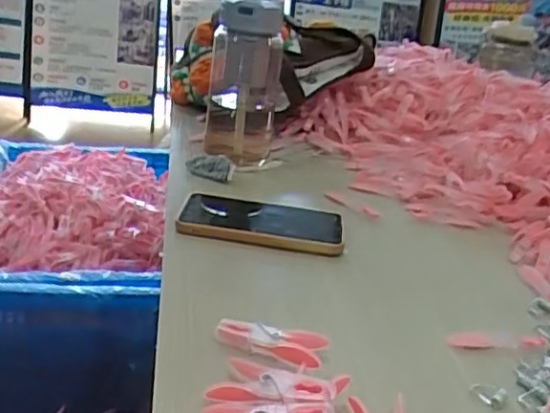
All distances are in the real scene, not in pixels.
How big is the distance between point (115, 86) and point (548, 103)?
2.230 metres

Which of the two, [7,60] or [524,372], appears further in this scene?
[7,60]

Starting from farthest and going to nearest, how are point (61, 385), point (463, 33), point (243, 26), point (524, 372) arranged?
point (463, 33) > point (61, 385) > point (243, 26) > point (524, 372)

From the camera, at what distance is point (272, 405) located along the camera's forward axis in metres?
0.361

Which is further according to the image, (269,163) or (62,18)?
(62,18)

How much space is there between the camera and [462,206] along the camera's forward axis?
0.688 metres

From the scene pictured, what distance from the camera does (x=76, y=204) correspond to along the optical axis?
1239mm

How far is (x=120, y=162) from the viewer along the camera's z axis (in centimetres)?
145.8

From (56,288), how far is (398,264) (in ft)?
2.203

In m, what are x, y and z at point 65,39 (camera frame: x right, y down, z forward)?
(-0.905, -0.720, 2.701)

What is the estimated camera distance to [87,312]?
3.465ft

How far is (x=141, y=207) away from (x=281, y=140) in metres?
0.573

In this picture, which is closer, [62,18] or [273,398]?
[273,398]

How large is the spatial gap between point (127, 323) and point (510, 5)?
2276 millimetres

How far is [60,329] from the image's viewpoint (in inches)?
41.77

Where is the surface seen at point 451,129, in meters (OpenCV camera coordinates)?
(0.239, -0.104, 0.852)

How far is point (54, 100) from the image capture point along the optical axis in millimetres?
2721

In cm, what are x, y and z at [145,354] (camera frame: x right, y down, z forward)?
(-22.4, 25.5, 108.1)

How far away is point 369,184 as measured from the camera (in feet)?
2.400

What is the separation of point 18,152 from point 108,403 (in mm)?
677

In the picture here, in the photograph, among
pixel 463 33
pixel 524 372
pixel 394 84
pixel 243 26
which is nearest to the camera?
pixel 524 372

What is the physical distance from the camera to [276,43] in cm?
70.6

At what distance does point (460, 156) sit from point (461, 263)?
0.213 m
